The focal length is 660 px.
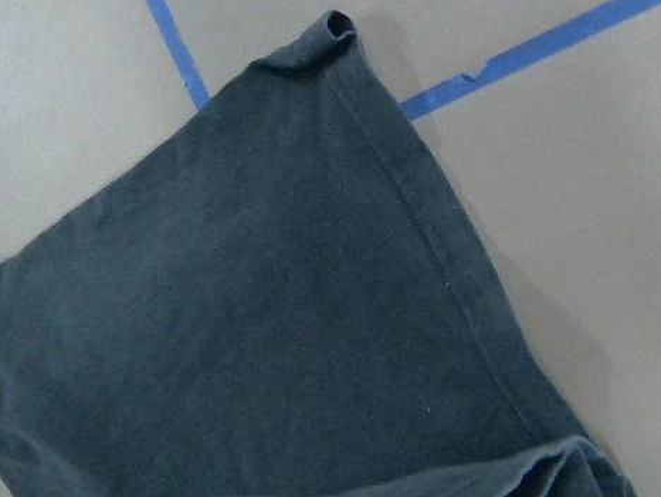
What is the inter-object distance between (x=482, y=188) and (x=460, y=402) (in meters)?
0.10

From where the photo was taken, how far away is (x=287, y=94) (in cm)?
31.0

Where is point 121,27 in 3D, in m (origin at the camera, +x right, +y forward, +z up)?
(-0.110, 0.346, 0.116)

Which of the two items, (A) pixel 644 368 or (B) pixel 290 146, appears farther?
(B) pixel 290 146

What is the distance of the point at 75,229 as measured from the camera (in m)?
0.38

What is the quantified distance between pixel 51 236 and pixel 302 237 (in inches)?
6.26

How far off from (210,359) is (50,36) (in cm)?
19.8

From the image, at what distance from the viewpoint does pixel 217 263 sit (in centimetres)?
34.4

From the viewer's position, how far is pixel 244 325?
0.35 m

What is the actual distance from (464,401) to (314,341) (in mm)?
80

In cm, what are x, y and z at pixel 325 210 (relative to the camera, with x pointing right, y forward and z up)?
(-0.2, 31.5, 1.8)

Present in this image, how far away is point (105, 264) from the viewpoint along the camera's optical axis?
0.37 m

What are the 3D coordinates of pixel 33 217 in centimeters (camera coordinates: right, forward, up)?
(-17.6, 39.7, 1.8)

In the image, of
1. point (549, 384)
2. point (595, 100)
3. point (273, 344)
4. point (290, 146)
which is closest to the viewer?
point (595, 100)

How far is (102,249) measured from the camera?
1.223 feet

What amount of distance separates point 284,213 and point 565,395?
157 mm

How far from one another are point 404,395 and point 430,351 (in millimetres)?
28

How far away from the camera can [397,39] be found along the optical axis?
0.29 metres

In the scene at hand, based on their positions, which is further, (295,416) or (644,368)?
(295,416)

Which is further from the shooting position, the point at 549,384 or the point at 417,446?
the point at 417,446

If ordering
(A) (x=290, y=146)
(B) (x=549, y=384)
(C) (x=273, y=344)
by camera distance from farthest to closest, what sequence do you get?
(C) (x=273, y=344), (A) (x=290, y=146), (B) (x=549, y=384)

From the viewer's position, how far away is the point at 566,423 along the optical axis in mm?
291

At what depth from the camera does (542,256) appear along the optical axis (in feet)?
0.95
